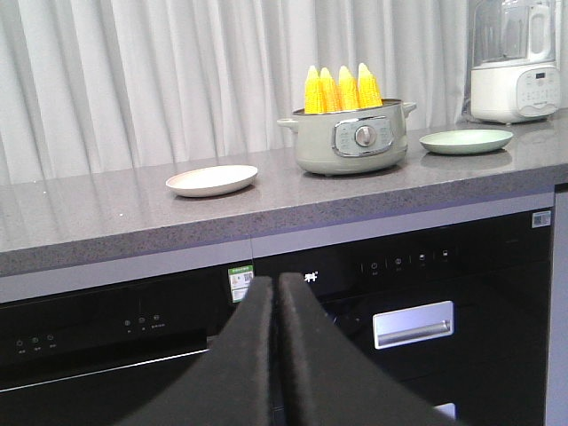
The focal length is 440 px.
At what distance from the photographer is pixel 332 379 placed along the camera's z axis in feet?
0.234

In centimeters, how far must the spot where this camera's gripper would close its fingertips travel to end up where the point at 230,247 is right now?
64.9

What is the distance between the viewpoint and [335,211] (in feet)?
2.515

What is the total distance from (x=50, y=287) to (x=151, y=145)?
65.6 centimetres

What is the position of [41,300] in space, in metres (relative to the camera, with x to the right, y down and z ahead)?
(-0.376, 0.170, 0.730)

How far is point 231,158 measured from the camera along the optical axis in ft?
4.223

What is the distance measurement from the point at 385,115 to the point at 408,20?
645 millimetres

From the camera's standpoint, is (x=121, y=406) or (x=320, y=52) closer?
(x=121, y=406)

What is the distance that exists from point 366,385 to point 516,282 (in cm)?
93.8

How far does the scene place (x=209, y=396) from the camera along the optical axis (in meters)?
0.067

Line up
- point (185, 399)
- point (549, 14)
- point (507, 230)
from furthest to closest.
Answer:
point (549, 14), point (507, 230), point (185, 399)

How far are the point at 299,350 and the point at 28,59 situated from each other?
137.6 cm

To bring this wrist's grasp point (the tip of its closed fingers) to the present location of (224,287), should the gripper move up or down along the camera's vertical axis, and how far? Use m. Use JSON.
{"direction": "down", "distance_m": 0.131}

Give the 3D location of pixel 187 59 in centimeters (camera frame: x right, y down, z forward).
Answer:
(-23.9, -38.6, 126.2)

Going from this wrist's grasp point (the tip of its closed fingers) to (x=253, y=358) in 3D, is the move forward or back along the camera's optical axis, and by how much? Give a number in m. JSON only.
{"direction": "back", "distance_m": 0.042}

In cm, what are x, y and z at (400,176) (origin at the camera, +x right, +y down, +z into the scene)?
(24.9, -3.8, 85.6)

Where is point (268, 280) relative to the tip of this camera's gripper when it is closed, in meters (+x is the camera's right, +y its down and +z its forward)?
(-0.001, -0.009, -0.009)

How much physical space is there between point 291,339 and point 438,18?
1463 millimetres

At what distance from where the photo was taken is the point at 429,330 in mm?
870

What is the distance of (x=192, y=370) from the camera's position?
77 mm

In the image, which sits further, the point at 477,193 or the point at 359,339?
the point at 359,339

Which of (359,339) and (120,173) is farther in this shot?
(120,173)

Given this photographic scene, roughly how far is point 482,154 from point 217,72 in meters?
0.744

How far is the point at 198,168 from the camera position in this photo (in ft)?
3.922

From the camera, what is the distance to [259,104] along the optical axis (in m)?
1.333

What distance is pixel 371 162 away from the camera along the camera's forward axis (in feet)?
2.834

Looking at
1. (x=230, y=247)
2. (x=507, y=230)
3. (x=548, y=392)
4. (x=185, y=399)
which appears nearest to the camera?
(x=185, y=399)
